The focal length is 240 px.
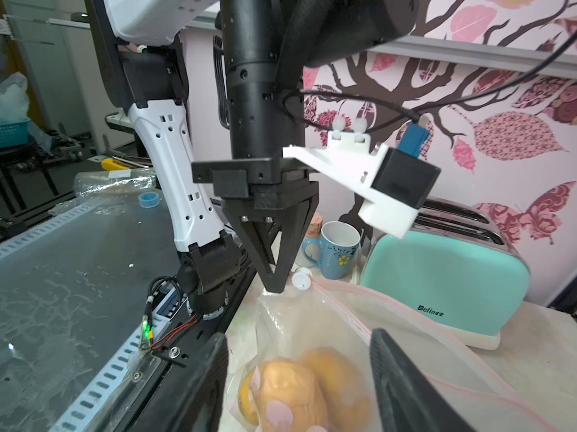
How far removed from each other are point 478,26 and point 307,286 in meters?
0.52

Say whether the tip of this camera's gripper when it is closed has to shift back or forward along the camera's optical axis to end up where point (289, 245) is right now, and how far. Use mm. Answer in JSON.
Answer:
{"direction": "forward", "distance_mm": 88}

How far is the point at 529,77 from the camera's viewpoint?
410 mm

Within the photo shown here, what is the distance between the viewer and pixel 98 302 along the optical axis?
0.44m

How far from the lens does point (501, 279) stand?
14.54 inches

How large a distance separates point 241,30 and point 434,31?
448 millimetres

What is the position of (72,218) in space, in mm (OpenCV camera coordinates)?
(-518, 5, 609)

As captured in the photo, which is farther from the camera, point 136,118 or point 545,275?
point 545,275

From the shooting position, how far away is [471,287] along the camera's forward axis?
0.39 metres

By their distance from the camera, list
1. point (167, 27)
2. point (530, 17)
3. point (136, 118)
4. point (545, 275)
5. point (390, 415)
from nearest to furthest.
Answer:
point (390, 415) < point (167, 27) < point (136, 118) < point (530, 17) < point (545, 275)

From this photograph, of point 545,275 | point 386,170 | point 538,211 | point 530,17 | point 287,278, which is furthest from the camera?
point 545,275

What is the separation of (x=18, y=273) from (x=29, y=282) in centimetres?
3.4

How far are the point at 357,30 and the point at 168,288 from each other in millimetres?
495

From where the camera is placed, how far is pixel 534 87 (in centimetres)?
41.3

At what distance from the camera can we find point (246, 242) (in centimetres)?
19.6

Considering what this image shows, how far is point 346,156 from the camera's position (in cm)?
16.1

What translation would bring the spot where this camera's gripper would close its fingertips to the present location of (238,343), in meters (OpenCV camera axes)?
(-0.086, 0.148, 0.314)

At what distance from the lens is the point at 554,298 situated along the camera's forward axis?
0.57 meters

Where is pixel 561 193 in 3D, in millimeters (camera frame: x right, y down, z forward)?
(569, -43, 476)

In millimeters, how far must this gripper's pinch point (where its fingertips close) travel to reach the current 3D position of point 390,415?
41

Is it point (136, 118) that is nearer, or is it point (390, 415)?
point (390, 415)

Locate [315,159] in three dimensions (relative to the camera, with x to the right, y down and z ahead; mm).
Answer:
(17, -34, 154)

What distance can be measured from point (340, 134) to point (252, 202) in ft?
0.25

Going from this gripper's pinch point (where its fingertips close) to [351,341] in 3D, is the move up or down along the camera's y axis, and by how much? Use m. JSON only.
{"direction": "down", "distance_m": 0.061}

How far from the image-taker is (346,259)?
493 mm

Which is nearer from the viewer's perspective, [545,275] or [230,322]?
[230,322]

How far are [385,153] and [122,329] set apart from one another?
0.47 meters
